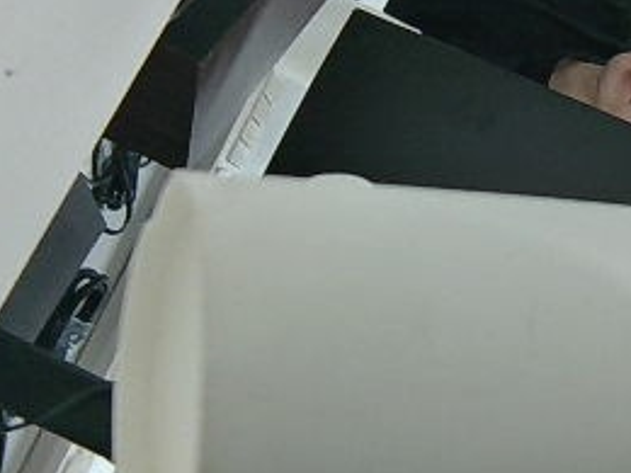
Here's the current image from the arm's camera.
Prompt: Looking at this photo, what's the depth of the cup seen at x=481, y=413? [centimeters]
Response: 9.9

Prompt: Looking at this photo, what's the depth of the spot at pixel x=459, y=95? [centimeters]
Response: 65.1

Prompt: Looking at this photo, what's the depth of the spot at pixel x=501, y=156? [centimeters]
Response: 63.7

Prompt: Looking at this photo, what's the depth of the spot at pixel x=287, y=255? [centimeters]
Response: 10.5

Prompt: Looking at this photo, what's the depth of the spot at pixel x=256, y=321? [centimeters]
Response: 10.0

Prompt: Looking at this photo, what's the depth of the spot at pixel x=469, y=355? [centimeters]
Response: 10.1

